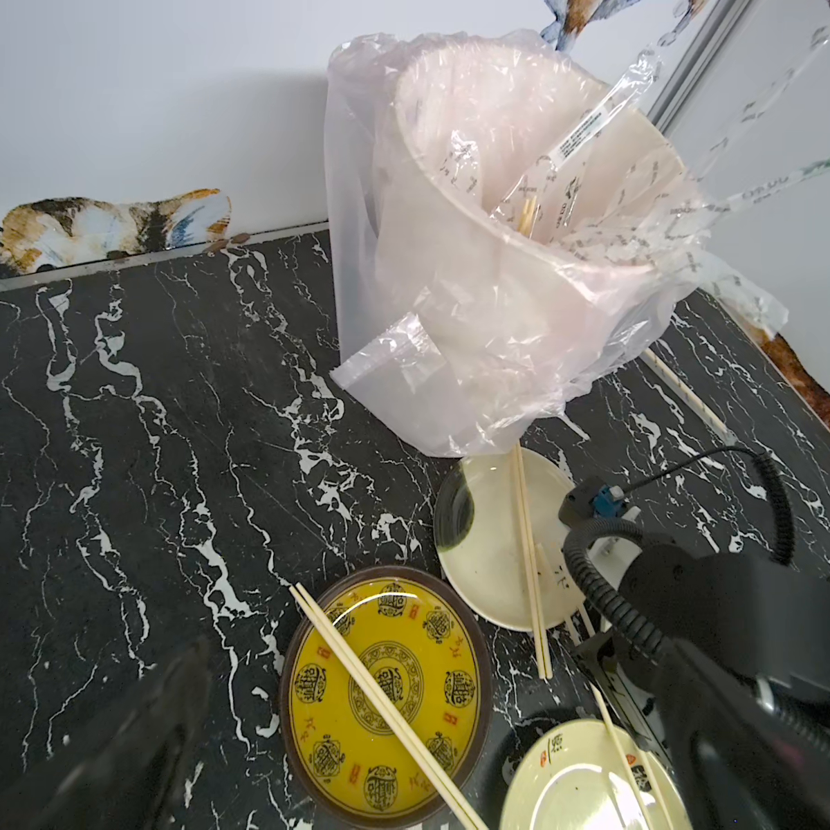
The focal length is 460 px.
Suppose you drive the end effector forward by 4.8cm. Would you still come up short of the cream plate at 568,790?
yes
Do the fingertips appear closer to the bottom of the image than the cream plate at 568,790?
no
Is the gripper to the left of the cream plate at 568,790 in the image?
yes
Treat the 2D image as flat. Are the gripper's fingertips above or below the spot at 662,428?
below
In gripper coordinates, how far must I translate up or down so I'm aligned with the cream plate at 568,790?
down: 28.9cm
